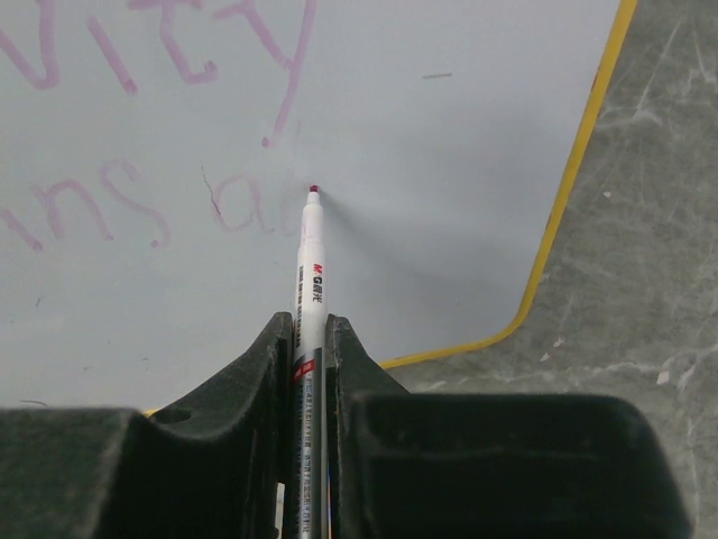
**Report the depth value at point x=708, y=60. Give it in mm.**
397 millimetres or so.

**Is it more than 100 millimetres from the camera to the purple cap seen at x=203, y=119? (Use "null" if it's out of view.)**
null

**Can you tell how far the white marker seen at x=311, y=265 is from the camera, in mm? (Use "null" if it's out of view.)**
It's roughly 157 millimetres from the lens.

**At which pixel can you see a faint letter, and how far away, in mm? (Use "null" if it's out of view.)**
x=241, y=208, 189 millimetres

